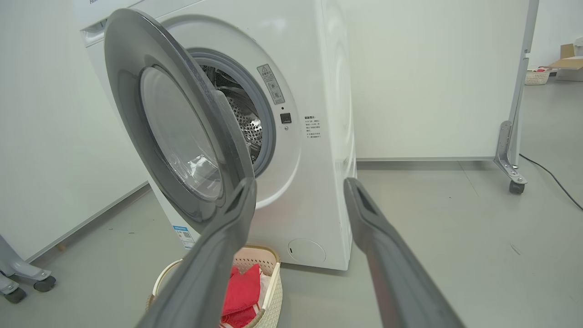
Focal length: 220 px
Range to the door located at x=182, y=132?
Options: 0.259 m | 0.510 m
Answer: 0.510 m
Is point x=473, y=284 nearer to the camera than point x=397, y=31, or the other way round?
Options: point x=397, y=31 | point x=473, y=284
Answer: point x=473, y=284
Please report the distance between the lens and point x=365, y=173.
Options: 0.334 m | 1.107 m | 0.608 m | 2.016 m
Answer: 1.107 m
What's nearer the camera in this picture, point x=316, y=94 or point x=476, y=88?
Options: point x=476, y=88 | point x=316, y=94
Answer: point x=316, y=94
